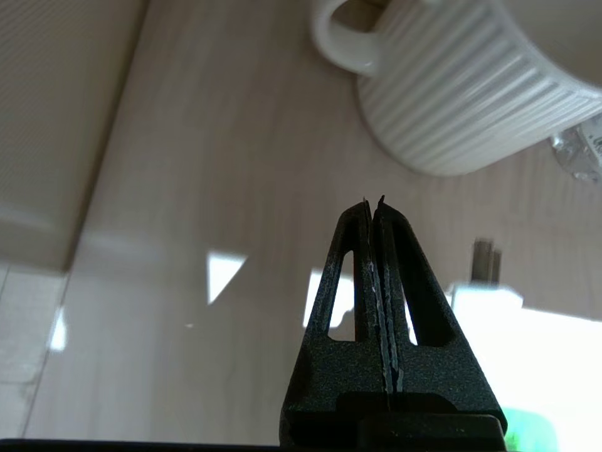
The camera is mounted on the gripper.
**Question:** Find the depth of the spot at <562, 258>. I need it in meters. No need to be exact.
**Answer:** roughly 0.22 meters

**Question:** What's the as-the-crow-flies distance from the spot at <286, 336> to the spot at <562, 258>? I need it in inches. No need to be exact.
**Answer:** roughly 7 inches

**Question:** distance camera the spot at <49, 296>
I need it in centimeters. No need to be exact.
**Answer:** roughly 16 centimeters

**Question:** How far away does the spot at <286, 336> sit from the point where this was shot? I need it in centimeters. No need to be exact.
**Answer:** roughly 18 centimeters

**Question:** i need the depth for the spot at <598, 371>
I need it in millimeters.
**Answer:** roughly 217 millimeters

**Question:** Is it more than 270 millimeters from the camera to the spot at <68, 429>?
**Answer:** nope

